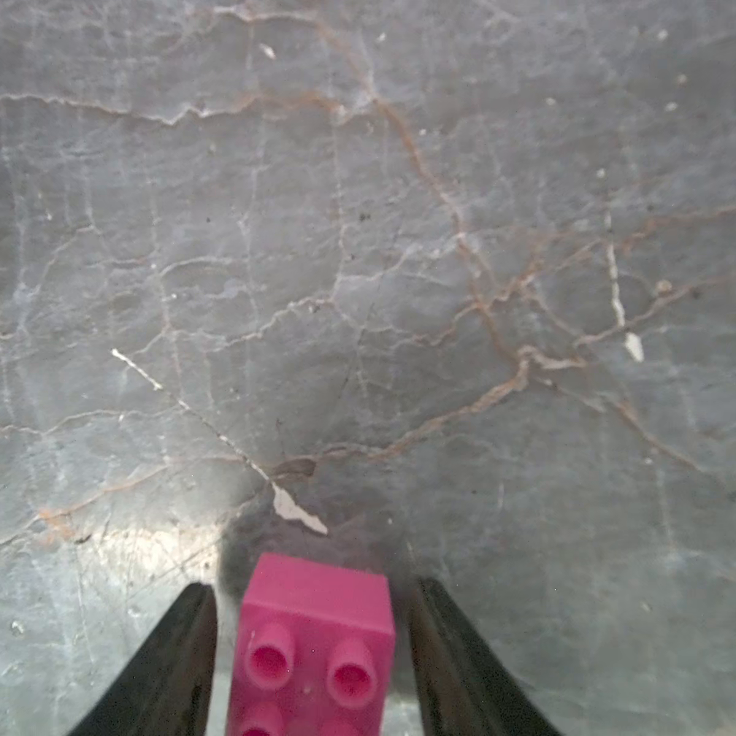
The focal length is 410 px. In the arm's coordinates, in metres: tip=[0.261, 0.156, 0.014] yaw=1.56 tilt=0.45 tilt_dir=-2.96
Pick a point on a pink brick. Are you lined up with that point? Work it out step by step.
Pink brick: pixel (315, 636)
Spot straight below the gripper: (314, 601)
Offset right in the picture: about 0.001 m
Offset up in the picture: about 0.000 m
Picture right, in the arm's axes = (cos(yaw), sin(yaw)) = (cos(1.56), sin(1.56)) = (0.011, 1.000)
Picture up, in the arm's axes = (-sin(yaw), cos(yaw)) = (-1.000, 0.011)
Move = offset right * picture right + offset up * picture up = 0.001 * (0.011, 1.000) + 0.000 * (-1.000, 0.011) = (0.000, 0.001) m
Target = tip + move = (0.261, 0.156) + (0.000, 0.001) = (0.261, 0.157) m
Length of the move = sqrt(0.000^2 + 0.001^2) = 0.001 m
Lined up (within 0.02 m)? 0.001 < 0.02, so yes
